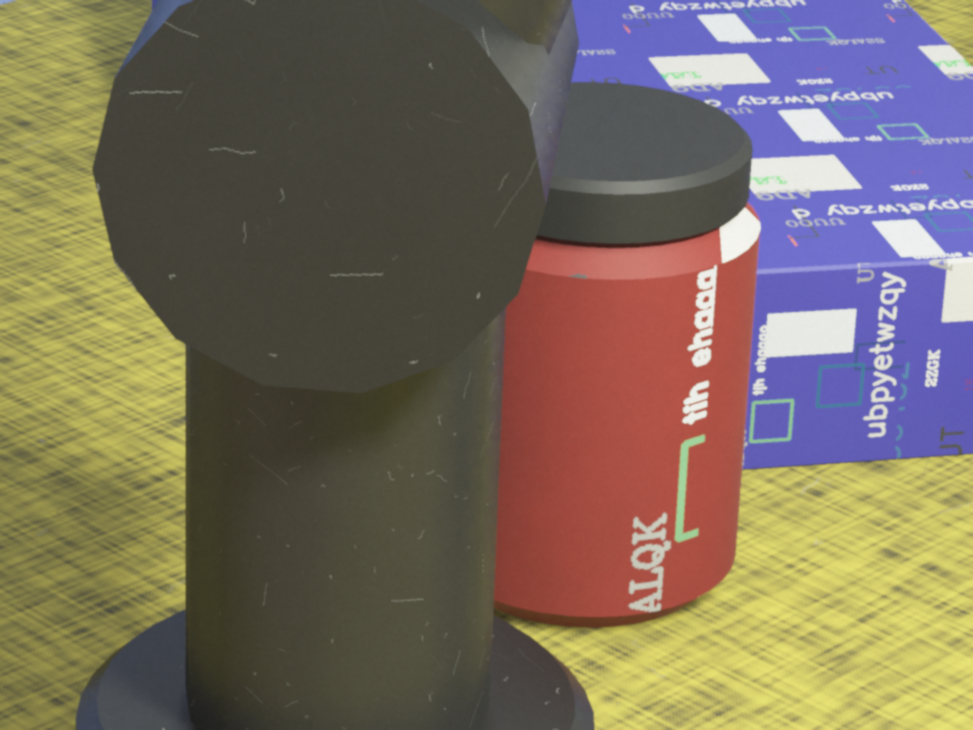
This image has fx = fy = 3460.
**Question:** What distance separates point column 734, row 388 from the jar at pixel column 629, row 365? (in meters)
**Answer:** 0.032 meters

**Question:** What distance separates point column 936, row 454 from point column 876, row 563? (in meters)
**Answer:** 0.060 meters

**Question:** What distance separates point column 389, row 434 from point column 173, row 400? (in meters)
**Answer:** 0.260 meters

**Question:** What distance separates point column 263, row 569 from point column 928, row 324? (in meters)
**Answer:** 0.259 meters

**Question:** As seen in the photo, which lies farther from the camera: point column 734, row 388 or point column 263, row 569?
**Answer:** Point column 734, row 388

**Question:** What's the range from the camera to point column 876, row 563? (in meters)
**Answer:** 0.795 meters

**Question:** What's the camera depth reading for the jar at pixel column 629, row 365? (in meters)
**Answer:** 0.730 meters

